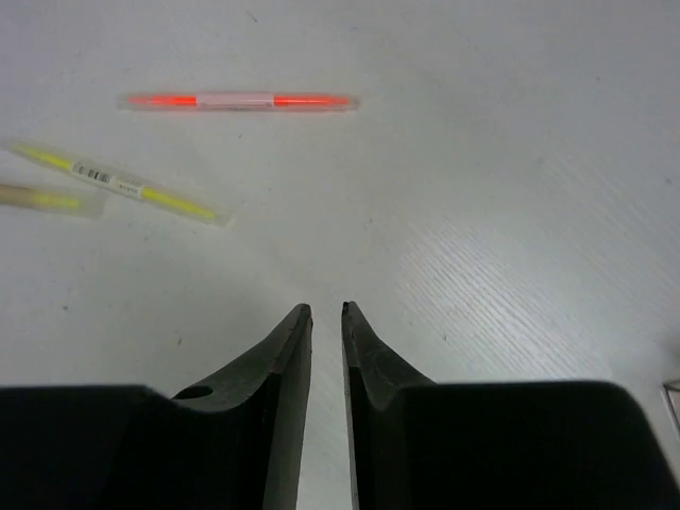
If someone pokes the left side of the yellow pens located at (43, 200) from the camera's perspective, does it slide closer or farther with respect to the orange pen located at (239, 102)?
Closer

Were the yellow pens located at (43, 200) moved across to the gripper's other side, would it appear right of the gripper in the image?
Yes

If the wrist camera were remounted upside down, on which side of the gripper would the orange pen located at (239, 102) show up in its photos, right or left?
Right

